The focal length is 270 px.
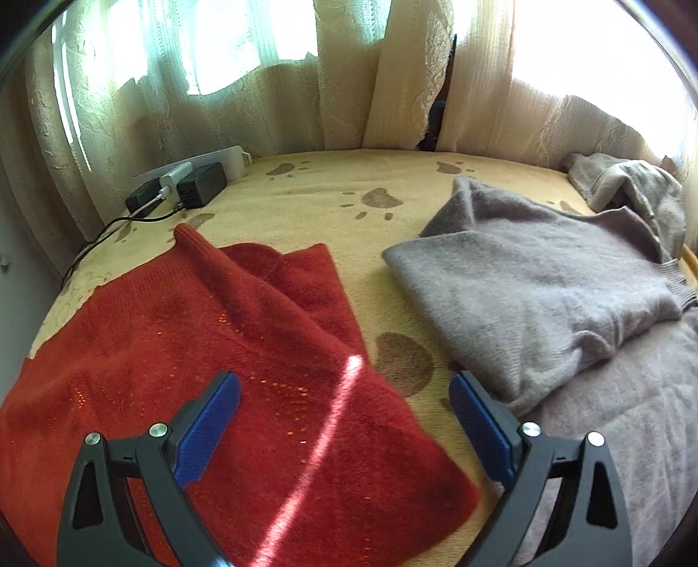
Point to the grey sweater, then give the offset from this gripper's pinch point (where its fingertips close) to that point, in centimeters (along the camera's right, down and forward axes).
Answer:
(545,297), offset (14.1, -3.5, 1.8)

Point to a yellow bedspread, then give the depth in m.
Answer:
(349, 218), 0.241 m

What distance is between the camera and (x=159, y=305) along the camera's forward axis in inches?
6.43

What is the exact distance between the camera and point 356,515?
0.073 metres

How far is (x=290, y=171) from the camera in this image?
337mm

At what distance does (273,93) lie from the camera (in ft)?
1.031

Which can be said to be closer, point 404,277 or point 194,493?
point 194,493

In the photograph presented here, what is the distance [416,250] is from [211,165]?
30.6 centimetres

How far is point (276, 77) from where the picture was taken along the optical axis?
29.4 cm

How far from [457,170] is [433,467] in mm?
344

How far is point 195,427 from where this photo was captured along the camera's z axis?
6.9 cm

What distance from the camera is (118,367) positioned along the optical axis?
0.121 m

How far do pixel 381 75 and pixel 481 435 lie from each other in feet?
1.221

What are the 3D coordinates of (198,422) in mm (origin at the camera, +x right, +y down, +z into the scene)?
(-48, 41, 72)

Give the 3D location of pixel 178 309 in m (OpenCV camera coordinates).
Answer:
(-0.112, 0.008, 0.156)

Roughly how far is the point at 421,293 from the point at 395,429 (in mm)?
80

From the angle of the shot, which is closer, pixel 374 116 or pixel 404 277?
pixel 404 277

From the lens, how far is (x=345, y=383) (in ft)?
0.347

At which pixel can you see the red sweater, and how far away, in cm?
(196, 349), 13.0 cm

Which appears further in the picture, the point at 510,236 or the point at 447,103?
the point at 447,103
